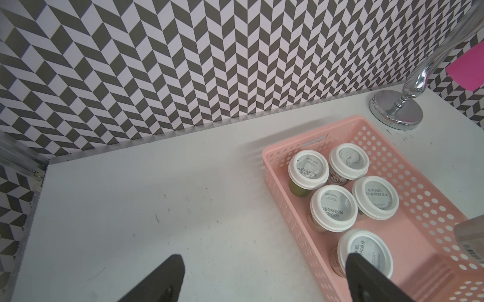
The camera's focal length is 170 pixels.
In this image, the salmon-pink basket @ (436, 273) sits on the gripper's right.
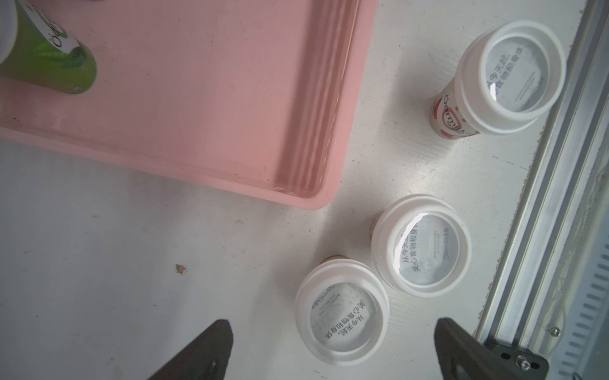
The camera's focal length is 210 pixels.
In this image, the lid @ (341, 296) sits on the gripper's right.
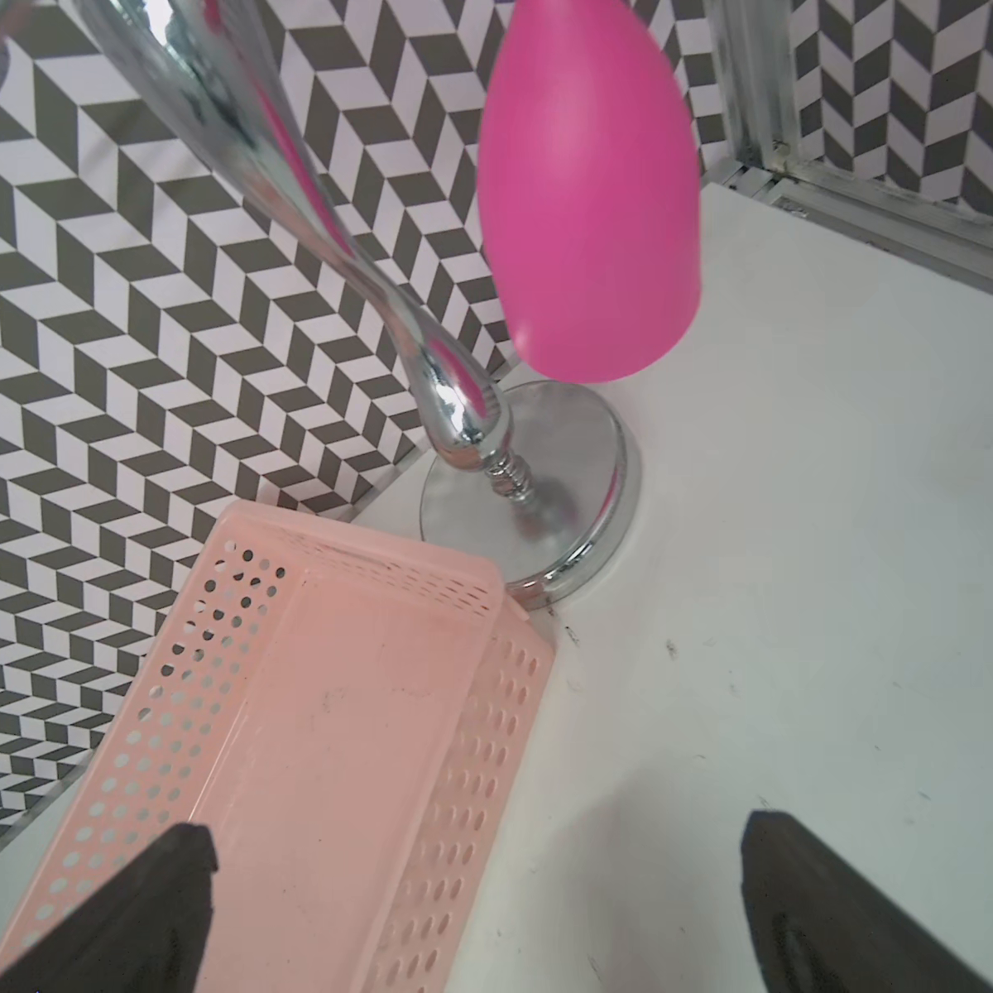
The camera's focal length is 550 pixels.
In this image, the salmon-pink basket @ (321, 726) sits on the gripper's left.
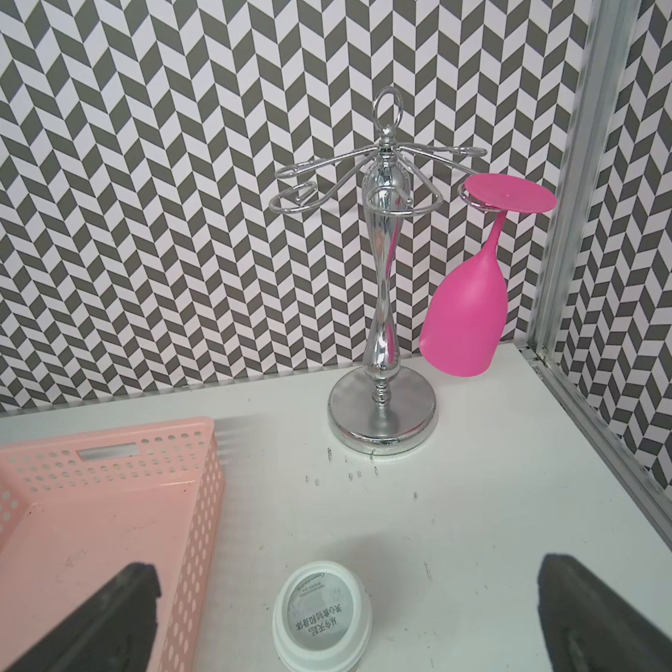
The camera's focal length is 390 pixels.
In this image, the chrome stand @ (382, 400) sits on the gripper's right.
